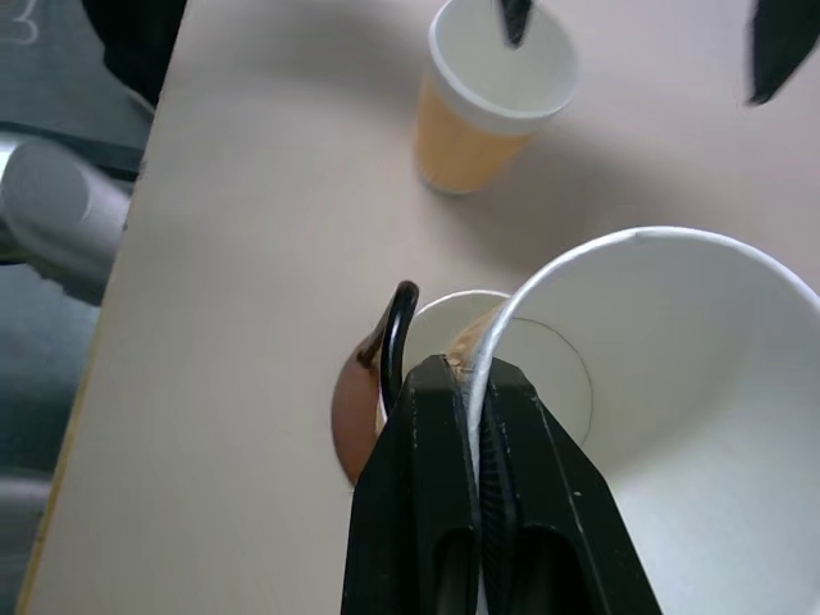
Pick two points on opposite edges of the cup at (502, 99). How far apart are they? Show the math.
Real size ≈ 6.7 cm
Edges: (421, 93), (564, 105)
Size in the image = √((564 - 421)² + (105 - 93)²) = 144 px
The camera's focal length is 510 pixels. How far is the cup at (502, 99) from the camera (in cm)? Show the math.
Depth = focal length · real size / size in the image = 510 · 6.7 / 144 = 23.7 cm
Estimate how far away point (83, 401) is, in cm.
23.5
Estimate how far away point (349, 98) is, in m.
0.313
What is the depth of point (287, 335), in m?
0.264
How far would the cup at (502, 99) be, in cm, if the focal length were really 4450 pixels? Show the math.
Depth = focal length · real size / size in the image = 4450 · 6.7 / 144 = 207.0 cm
